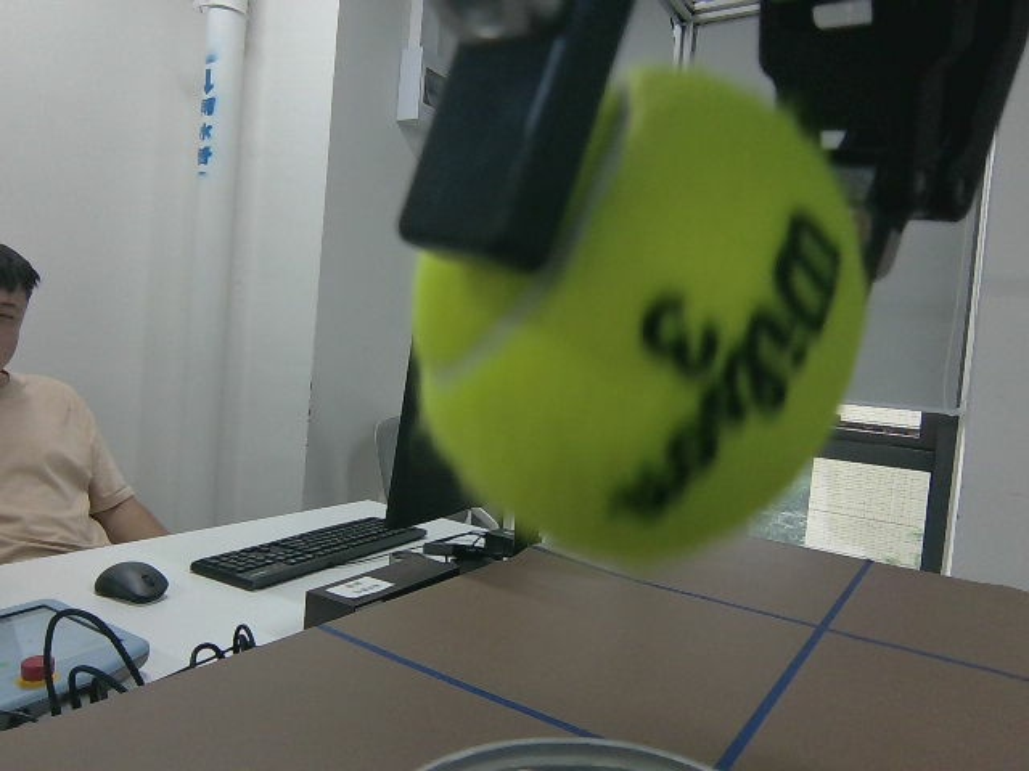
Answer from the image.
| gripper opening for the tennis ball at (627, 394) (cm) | 6.6 |
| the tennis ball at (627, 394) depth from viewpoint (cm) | 9.2 |
